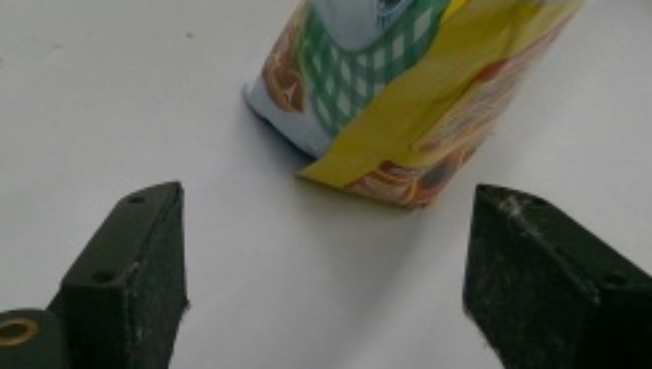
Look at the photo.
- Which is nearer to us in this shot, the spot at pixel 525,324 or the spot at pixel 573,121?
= spot at pixel 525,324
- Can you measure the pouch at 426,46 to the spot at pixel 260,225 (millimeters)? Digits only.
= 90
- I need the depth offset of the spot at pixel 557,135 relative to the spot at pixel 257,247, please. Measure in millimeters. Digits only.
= 69
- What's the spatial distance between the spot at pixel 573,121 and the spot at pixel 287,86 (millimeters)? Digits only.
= 138
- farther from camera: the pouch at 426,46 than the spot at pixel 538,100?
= No.
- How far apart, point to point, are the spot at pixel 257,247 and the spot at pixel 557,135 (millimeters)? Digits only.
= 136
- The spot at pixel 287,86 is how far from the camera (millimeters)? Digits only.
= 164
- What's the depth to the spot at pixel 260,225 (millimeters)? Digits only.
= 175
